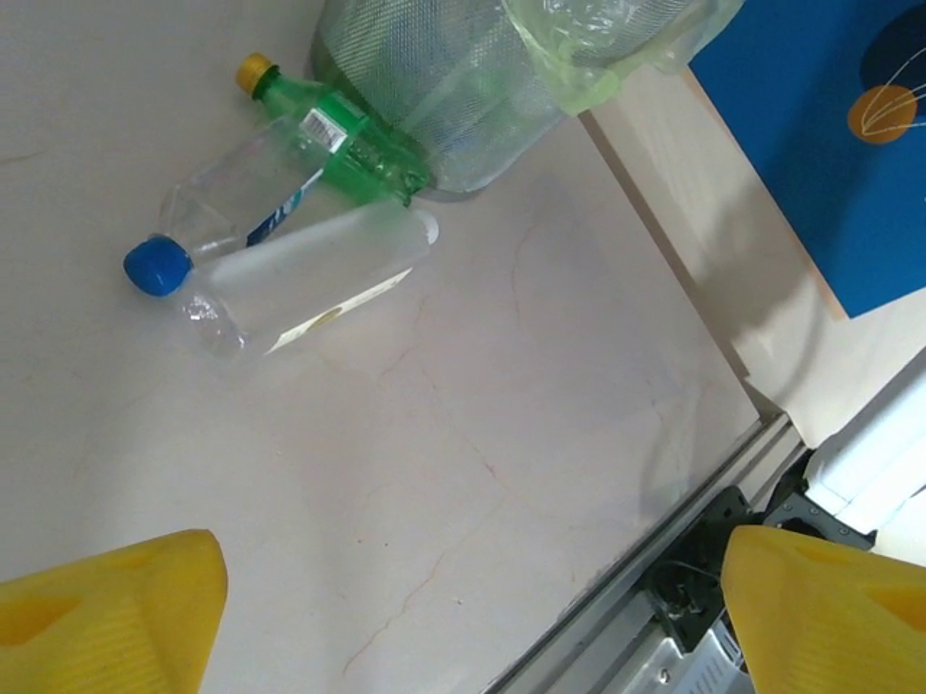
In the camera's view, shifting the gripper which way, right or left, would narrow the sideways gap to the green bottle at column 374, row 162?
left

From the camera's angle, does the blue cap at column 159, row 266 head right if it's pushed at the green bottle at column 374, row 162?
yes

